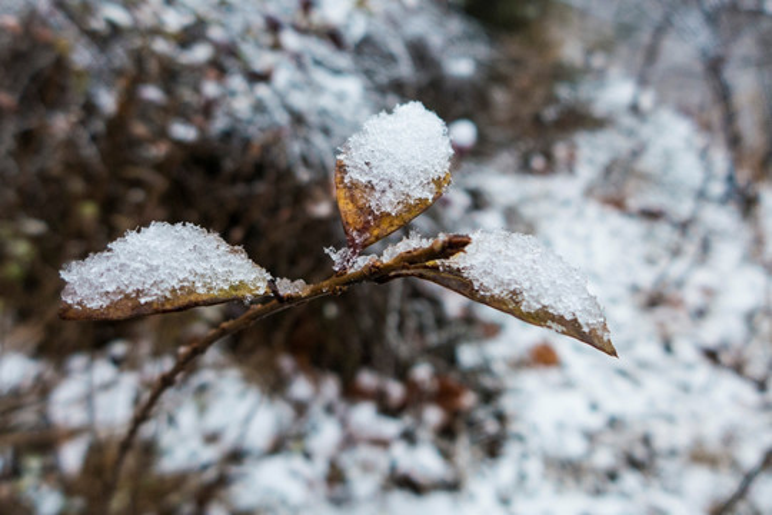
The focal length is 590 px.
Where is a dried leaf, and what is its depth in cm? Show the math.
Position in the image: (521, 286)
Edges: (398, 272), (606, 326)
Apparent span = √((606 - 398)² + (326 - 272)²) = 215 px
True span ≈ 4.0 cm
Depth = focal length × true span / apparent span = 590 × 4.0 / 215 = 11.0 cm
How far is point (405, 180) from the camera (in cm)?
12.0
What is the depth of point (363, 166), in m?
0.12
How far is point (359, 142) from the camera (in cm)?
12.6
